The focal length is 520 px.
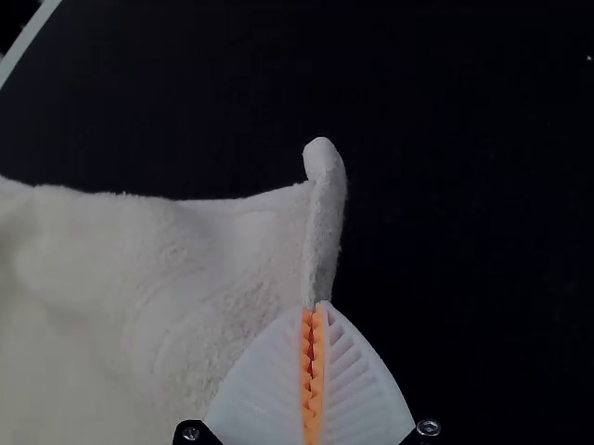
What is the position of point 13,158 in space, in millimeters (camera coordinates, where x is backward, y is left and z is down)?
(-449, 304, -78)

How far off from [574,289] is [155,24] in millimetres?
400

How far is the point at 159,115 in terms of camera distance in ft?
1.092

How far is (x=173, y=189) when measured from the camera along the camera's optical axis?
0.951ft

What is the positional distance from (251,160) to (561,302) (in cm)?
17.3

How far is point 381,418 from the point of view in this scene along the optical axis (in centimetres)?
8.2

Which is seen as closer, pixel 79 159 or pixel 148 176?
pixel 148 176

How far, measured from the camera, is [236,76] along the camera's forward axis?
311 millimetres

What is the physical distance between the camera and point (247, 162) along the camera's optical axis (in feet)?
0.884

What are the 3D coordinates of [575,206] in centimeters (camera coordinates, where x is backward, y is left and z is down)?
(-17.5, -10.7, -1.0)

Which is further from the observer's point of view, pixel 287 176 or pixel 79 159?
pixel 79 159

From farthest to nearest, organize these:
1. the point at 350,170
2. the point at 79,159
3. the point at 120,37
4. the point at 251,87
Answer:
1. the point at 120,37
2. the point at 79,159
3. the point at 251,87
4. the point at 350,170

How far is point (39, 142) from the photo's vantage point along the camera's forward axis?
425 mm

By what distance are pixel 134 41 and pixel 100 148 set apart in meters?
0.129

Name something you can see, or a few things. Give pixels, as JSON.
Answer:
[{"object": "towel", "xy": [222, 270]}]

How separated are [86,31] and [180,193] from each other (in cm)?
35.8

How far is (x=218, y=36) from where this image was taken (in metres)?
0.345

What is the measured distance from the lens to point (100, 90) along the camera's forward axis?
0.401m
